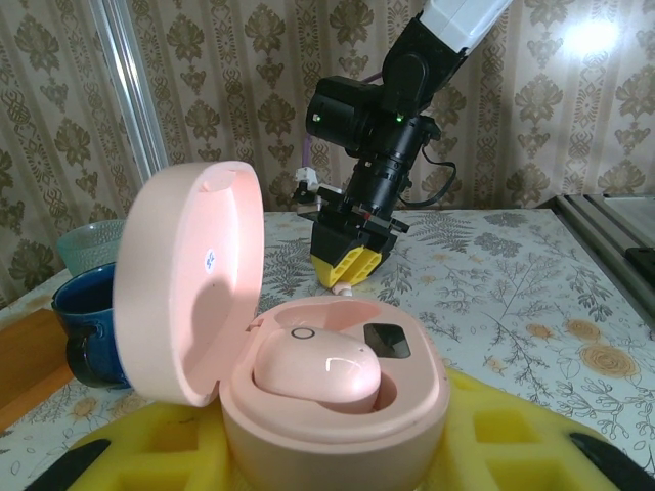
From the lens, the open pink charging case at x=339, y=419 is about 6 cm away.
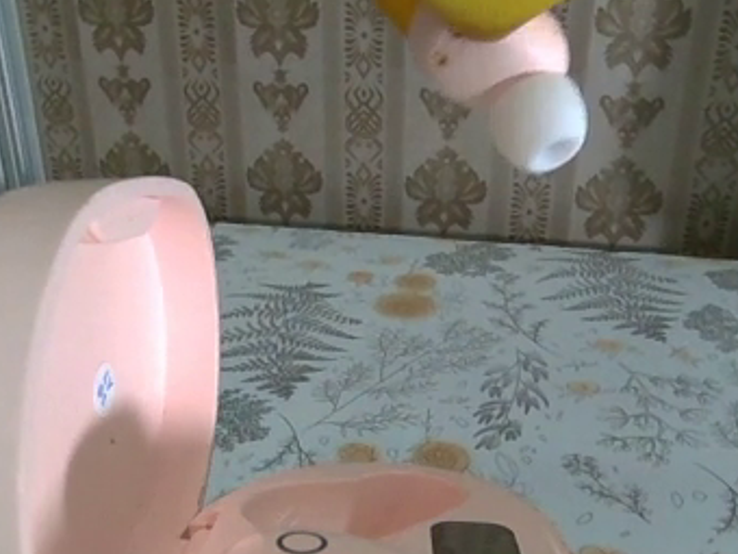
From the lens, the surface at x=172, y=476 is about 9 cm away.
